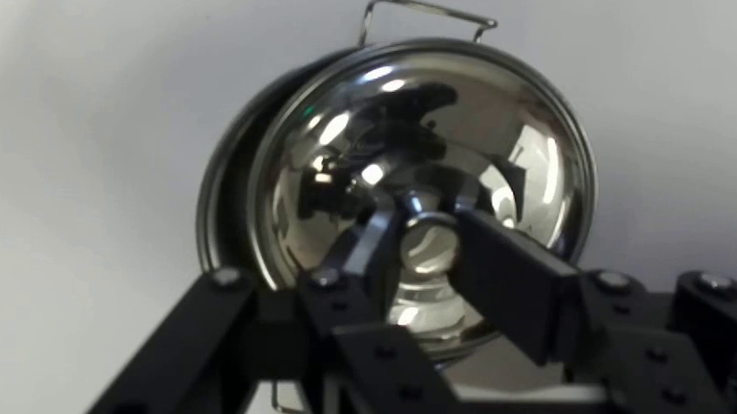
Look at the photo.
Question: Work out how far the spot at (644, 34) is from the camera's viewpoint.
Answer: I'd estimate 22.0 cm.

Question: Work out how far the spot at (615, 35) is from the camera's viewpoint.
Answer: I'd estimate 21.8 cm.

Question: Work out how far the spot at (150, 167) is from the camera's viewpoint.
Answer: I'd estimate 21.0 cm.

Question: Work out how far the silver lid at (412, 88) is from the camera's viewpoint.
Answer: I'd estimate 17.8 cm.

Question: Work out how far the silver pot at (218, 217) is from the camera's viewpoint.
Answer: I'd estimate 18.5 cm.

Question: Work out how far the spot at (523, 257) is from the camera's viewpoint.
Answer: I'd estimate 13.8 cm.

